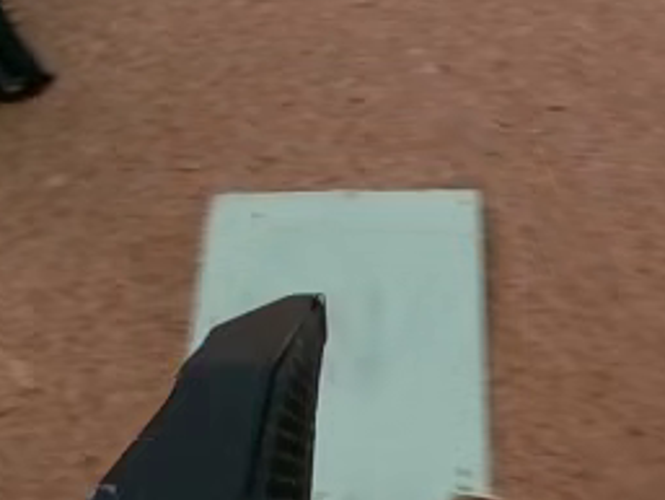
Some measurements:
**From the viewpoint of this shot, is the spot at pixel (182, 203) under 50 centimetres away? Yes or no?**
yes

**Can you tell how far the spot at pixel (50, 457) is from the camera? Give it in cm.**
16.7 centimetres

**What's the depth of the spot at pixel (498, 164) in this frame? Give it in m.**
0.208 metres

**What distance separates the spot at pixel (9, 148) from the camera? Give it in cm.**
21.7 centimetres

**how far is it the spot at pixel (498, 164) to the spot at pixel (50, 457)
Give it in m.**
0.103 metres

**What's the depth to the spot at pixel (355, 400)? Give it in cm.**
17.1 centimetres

